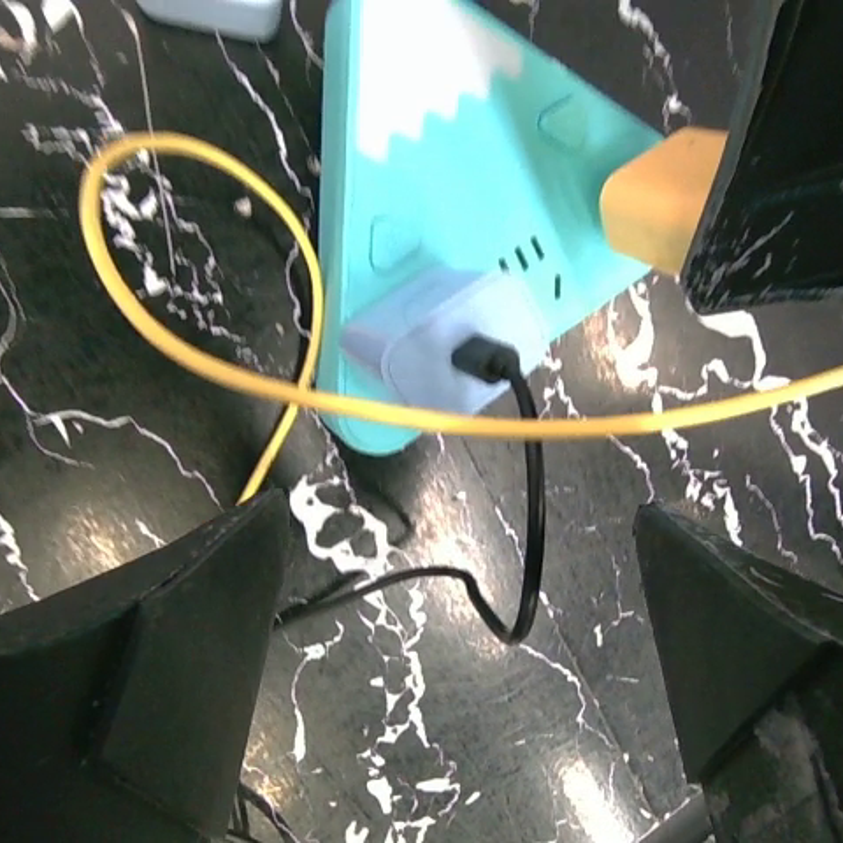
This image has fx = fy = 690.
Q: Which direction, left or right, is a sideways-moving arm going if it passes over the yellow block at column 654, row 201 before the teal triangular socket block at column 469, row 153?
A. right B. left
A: B
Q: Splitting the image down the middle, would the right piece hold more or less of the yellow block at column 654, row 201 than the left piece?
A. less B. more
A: B
